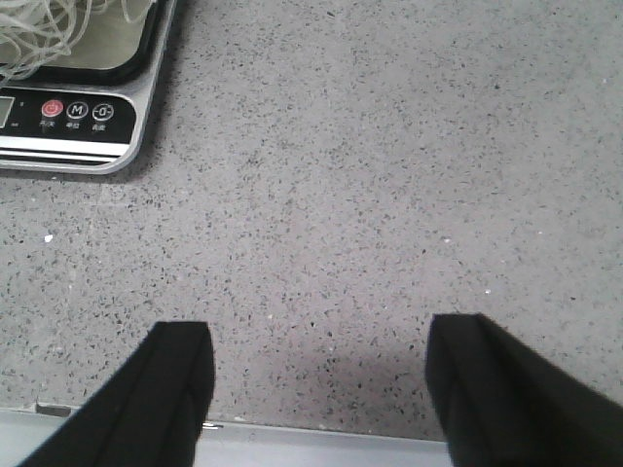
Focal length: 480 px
Depth of the point at (x=165, y=299) from the viewer? -> That's 254 mm.
Report the depth value at the point at (x=459, y=38). -> I'd say 342 mm.
How far back from the lens is the point at (x=386, y=209)? -> 281 mm from the camera.
Using depth, how far is the point at (x=584, y=239) from the point at (x=329, y=255)? -> Around 147 mm.
Say the depth of the point at (x=584, y=239). -> Looks like 277 mm.
Please determine how far apart the point at (x=459, y=38) and the point at (x=419, y=287) are. -> The distance is about 190 mm.
Say the depth of the point at (x=133, y=416). -> 76 mm or so.
